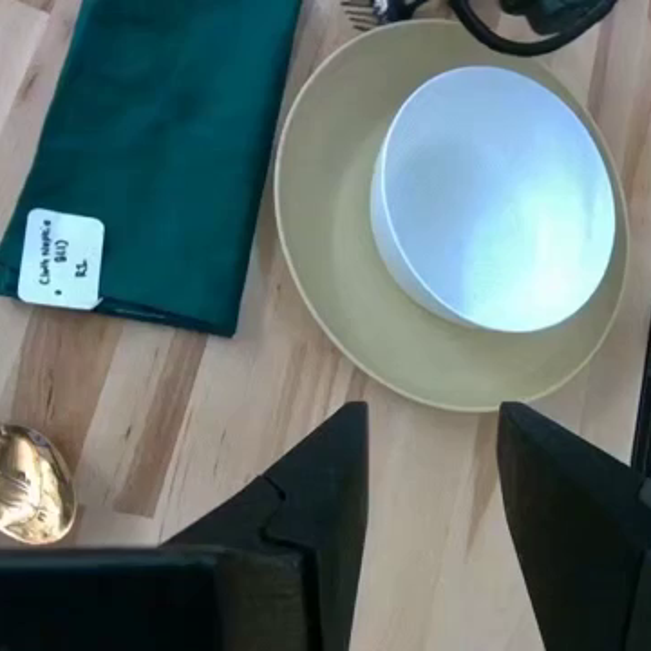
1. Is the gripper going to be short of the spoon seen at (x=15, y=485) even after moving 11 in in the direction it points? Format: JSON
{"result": false}
